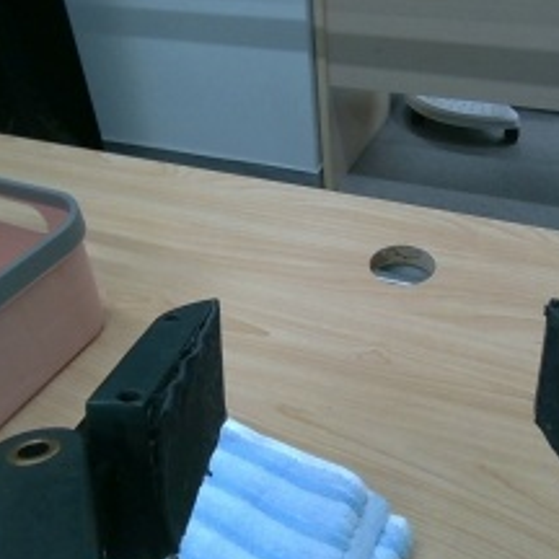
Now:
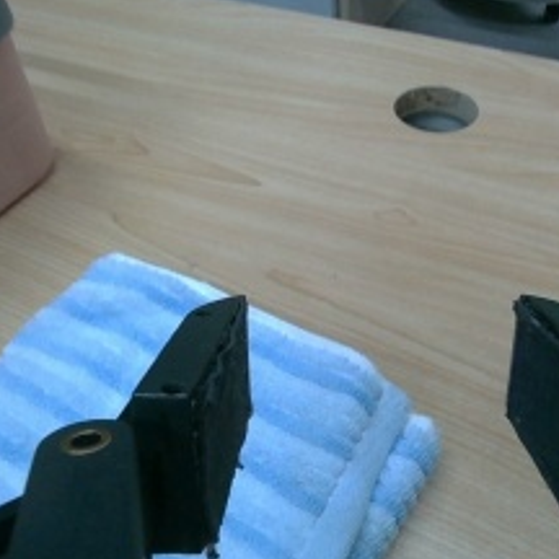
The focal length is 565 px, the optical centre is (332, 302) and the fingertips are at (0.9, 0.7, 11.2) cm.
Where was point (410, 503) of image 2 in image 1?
out of view
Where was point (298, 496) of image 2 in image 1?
out of view
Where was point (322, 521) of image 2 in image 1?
out of view
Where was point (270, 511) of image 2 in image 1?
out of view
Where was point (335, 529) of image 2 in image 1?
out of view
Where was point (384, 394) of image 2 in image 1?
[369, 500]
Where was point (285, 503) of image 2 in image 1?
out of view
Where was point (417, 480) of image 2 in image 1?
out of view
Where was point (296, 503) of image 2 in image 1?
out of view
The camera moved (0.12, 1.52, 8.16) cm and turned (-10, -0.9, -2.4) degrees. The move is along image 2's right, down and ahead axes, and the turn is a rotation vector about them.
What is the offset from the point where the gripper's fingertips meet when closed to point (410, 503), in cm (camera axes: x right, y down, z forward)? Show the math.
Same point in image 1: out of view, so can't triangulate
Depth ≈ 17.7 cm
Right of the camera = (x - centre x) × depth / focal length = (410 - 332) × 17.7 / 565 = 2.4 cm
Down from the camera = (y - centre y) × depth / focal length = (503 - 302) × 17.7 / 565 = 6.3 cm
Offset = (right, down, depth) - fingertips = (2.4, 6.3, 17.7) - (0.9, 0.7, 11.2) = (1.5, 5.6, 6.5) cm
If I closed now, would that point be between the fingertips? no
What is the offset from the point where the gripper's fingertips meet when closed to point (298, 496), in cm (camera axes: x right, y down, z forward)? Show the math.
Same point in image 1: out of view, so can't triangulate
Depth ≈ 17.0 cm
Right of the camera = (x - centre x) × depth / focal length = (298 - 332) × 17.0 / 565 = -1.0 cm
Down from the camera = (y - centre y) × depth / focal length = (496 - 302) × 17.0 / 565 = 5.8 cm
Offset = (right, down, depth) - fingertips = (-1.0, 5.8, 17.0) - (0.9, 0.7, 11.2) = (-1.9, 5.1, 5.8) cm
If I closed now, would that point be between the fingertips? no
